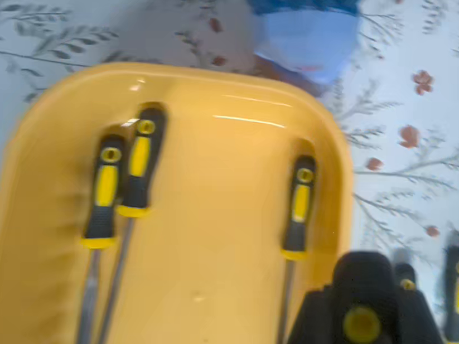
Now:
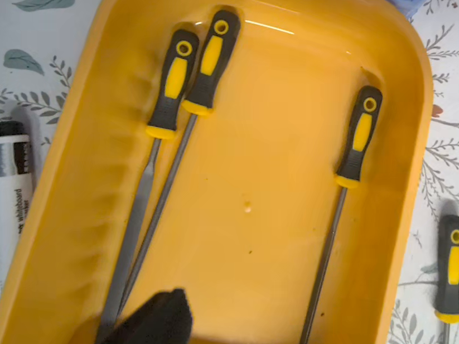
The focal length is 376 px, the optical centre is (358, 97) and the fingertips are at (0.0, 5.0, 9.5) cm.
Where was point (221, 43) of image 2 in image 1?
[149, 142]
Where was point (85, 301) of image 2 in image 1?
out of view
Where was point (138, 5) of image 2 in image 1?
[55, 125]
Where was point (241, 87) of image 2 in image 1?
[177, 178]
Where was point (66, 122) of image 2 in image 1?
out of view
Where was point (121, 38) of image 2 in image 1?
[42, 159]
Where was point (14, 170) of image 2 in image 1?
out of view
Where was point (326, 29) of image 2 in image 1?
[253, 109]
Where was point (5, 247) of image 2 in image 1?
out of view
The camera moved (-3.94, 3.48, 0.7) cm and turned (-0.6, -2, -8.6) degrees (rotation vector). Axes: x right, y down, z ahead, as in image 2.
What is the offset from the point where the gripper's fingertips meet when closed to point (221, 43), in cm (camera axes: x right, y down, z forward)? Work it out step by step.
Match in image 1: (149, 142)
Lens distortion: small, but non-square pixels can throw off triangulation
Depth ≈ 22.4 cm
Right of the camera ≈ -8.2 cm
Down from the camera ≈ -3.0 cm
Offset = (right, down, depth) − fingertips = (-8.2, -3.0, 22.4) − (0.0, 5.0, 9.5) = (-8.2, -8.0, 12.9) cm
Would closing now pinch that exact spot? no
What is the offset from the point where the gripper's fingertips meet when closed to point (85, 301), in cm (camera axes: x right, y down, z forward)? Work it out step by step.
Match in image 1: out of view, so can't triangulate
Depth ≈ 20.5 cm
Right of the camera ≈ -15.0 cm
Down from the camera ≈ 10.5 cm
Offset = (right, down, depth) − fingertips = (-15.0, 10.5, 20.5) − (0.0, 5.0, 9.5) = (-15.0, 5.5, 11.0) cm
Would closing now pinch that exact spot? no
